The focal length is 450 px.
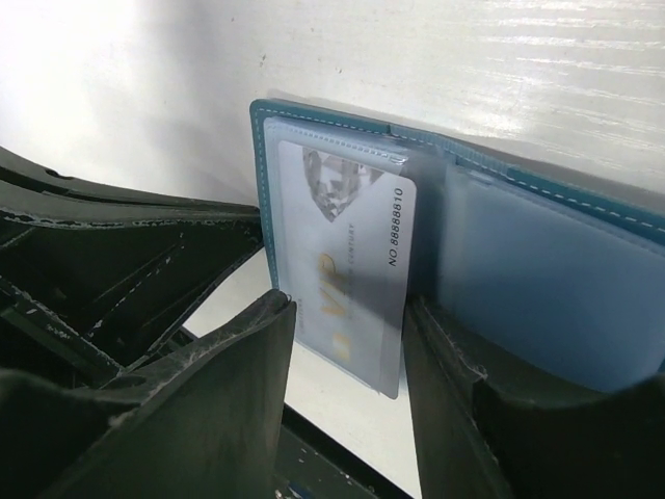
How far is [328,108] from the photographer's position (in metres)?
0.150

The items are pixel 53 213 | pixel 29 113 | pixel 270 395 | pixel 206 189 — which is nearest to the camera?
pixel 270 395

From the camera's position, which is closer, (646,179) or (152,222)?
(646,179)

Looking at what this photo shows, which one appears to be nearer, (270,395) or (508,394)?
(508,394)

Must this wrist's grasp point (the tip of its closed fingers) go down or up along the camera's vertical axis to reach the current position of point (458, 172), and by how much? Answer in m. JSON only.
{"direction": "up", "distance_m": 0.038}

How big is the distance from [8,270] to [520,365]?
150mm

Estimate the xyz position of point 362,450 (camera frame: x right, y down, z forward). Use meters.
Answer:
(0.016, 0.104, 0.232)

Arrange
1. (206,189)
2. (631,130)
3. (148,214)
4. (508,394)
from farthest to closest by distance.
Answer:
1. (206,189)
2. (148,214)
3. (631,130)
4. (508,394)

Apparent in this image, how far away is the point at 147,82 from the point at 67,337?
0.130 m

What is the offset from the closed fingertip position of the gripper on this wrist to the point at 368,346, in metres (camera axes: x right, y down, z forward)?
(0.008, 0.017, 0.010)

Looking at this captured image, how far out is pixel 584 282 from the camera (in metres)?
0.100

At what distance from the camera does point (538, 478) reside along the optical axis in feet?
0.171

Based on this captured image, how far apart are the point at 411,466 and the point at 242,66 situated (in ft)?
0.618

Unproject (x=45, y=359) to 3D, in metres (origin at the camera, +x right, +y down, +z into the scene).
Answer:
(-0.099, 0.038, 0.159)

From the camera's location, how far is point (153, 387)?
7.1 cm

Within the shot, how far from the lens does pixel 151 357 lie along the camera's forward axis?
17.9 centimetres

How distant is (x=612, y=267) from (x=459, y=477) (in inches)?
2.21

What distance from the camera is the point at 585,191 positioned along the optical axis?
10.1 cm

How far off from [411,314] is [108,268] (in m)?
0.111

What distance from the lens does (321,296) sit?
0.165m

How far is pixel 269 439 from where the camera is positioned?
0.121m

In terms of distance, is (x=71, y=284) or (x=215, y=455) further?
(x=71, y=284)

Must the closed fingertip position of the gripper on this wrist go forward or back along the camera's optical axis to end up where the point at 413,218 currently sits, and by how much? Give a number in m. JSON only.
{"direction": "back", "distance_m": 0.028}

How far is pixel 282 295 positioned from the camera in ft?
0.466

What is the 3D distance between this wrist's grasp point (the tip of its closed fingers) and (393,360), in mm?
27

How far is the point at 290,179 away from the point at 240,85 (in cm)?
5.3

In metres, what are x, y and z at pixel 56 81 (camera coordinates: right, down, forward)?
(-0.180, -0.110, 0.299)
